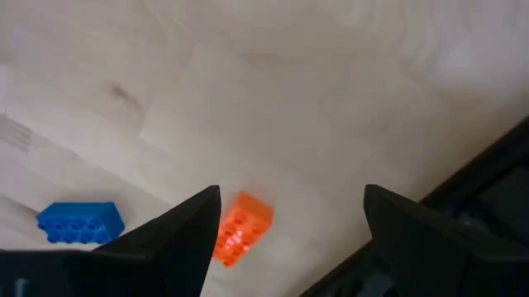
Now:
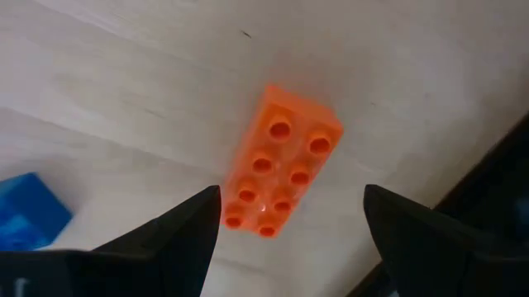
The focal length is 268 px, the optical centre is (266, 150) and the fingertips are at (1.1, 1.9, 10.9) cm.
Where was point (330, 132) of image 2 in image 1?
[261, 226]
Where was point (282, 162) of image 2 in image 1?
[237, 235]
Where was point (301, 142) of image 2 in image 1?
[247, 228]
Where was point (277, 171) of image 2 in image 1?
[233, 238]
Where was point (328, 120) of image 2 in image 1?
[262, 218]
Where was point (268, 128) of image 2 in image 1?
[233, 219]
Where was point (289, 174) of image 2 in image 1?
[240, 240]
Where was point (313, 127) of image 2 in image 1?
[253, 223]
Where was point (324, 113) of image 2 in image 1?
[263, 214]
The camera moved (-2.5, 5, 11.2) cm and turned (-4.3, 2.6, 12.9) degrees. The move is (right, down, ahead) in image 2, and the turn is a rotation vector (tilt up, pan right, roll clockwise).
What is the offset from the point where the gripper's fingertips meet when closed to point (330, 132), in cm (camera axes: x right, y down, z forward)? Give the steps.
Same point in image 1: (261, 226)
Lens distortion: small
With the camera's turn undone = (261, 226) rotated by (4.3, -2.6, -12.9) degrees = (264, 205)
Parallax in y = 205 - 132 = 73 px
Pixels from centre = 205 - 150 = 55 px
Depth = (focal length * move down - pixels from centre * move ahead) / parallax = (268 * 5 - 55 * 11.2) / 73 = (1340 - 616) / 73 = 724 / 73 = 9.9 cm
Right of the camera = (x - centre x) * depth / focal length = (330 - 266) * 9.9 / 268 = 2.4 cm
Down from the camera = (y - centre y) * depth / focal length = (132 - 150) * 9.9 / 268 = -0.7 cm
From the fingertips = (right, down, depth) - fingertips = (2.4, -0.7, 9.9) - (1.1, 1.9, 10.9) = (1.3, -2.6, -1.0) cm
Between the fingers? no
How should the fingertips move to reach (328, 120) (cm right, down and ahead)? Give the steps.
Same point in image 1: (262, 218)
Lens distortion: small
With the camera's turn undone = (262, 218) rotated by (4.3, -2.6, -12.9) degrees = (263, 198)
Parallax in y = 198 - 120 = 78 px
Pixels from centre = 198 - 150 = 48 px
Depth = (focal length * move down - pixels from centre * move ahead) / parallax = (268 * 5 - 48 * 11.2) / 78 = (1340 - 537.6) / 78 = 802.4 / 78 = 10.3 cm
Right of the camera = (x - centre x) * depth / focal length = (328 - 266) * 10.3 / 268 = 2.4 cm
Down from the camera = (y - centre y) * depth / focal length = (120 - 150) * 10.3 / 268 = -1.2 cm
From the fingertips = (right, down, depth) - fingertips = (2.4, -1.2, 10.3) - (1.1, 1.9, 10.9) = (1.3, -3.1, -0.6) cm
Between the fingers? no
